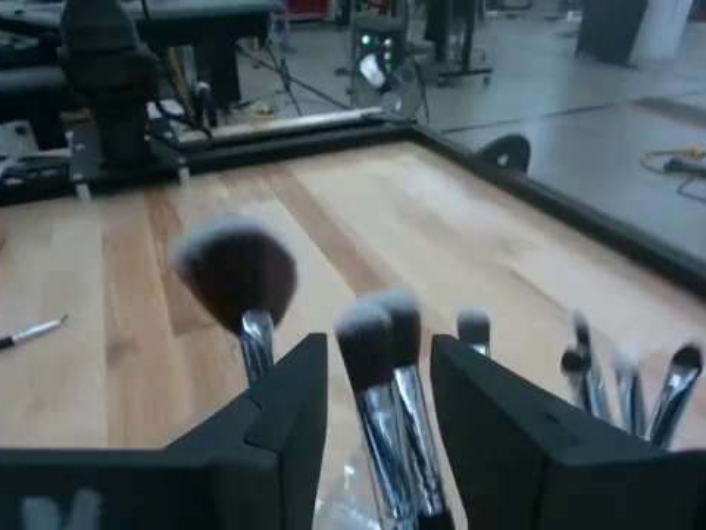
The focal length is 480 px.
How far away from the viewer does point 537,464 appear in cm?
6.1

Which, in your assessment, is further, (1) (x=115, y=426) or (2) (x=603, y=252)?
(2) (x=603, y=252)

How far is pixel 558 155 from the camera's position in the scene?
3.056 metres

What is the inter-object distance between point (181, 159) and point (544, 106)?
12.793 ft

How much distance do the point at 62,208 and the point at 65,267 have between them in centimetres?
12.6

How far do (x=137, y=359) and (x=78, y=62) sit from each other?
0.322 metres

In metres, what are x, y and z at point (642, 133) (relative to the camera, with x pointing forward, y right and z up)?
(3.396, 2.013, 0.919)

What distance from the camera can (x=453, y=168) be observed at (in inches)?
22.79

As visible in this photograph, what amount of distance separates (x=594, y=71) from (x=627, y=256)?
5.362 meters

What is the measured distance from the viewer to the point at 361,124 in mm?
673

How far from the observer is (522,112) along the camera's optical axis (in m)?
3.735

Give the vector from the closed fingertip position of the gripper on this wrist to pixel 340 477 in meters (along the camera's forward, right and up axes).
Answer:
(0.121, -0.012, -0.084)

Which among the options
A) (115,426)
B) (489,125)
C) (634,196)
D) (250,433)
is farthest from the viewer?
(489,125)

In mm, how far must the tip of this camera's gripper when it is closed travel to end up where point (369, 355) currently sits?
40

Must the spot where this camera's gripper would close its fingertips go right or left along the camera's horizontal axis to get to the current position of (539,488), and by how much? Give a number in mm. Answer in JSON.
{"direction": "right", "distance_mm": 17}

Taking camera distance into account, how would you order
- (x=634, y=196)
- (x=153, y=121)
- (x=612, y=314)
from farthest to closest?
(x=634, y=196)
(x=153, y=121)
(x=612, y=314)

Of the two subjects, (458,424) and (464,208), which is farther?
(464,208)

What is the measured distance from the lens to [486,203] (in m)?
0.494

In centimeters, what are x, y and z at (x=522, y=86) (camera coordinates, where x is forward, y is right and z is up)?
(444.7, 155.6, 164.3)

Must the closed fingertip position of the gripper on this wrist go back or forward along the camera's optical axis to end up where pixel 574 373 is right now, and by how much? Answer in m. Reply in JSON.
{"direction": "forward", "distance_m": 0.029}

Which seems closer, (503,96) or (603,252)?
(603,252)

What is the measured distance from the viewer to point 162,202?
495mm

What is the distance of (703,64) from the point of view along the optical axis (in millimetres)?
4892

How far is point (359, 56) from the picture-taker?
3.430 meters

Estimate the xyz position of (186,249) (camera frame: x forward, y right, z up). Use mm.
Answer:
(156, -55, 5)

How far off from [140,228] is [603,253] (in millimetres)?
415

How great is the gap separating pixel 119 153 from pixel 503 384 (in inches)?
21.19
